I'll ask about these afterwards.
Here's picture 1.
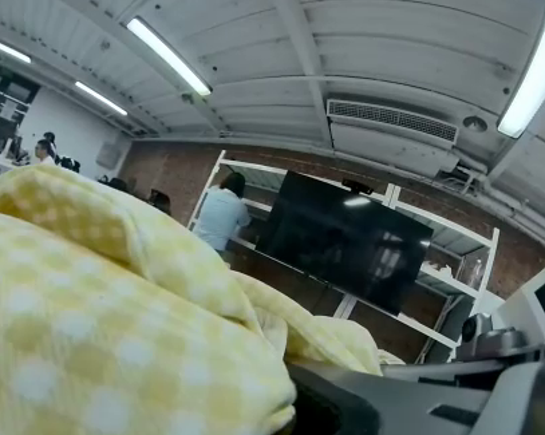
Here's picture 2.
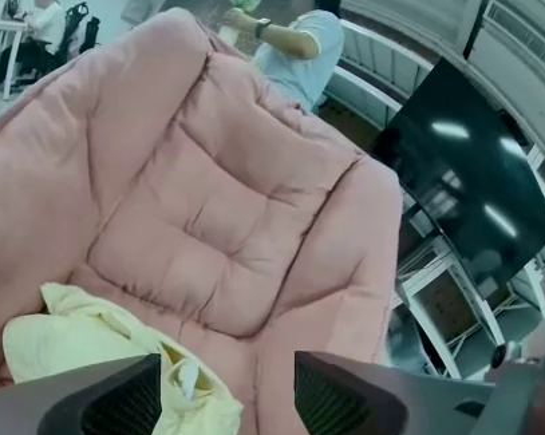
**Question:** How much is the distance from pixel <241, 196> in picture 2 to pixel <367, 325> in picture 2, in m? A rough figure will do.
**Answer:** 0.3 meters

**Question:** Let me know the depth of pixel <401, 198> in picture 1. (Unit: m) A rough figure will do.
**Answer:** 2.2 meters

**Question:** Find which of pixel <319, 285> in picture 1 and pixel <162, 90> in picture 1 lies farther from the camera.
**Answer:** pixel <162, 90> in picture 1

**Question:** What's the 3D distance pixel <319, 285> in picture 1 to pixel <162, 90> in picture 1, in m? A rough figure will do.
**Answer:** 3.9 meters

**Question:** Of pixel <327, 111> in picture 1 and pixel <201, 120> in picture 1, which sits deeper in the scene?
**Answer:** pixel <201, 120> in picture 1

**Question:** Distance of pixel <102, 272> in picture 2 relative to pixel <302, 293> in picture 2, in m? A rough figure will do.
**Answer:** 0.4 meters

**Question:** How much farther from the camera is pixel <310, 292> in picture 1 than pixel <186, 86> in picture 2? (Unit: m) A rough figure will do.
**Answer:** 1.9 meters

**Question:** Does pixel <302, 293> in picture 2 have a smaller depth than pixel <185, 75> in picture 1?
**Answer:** yes

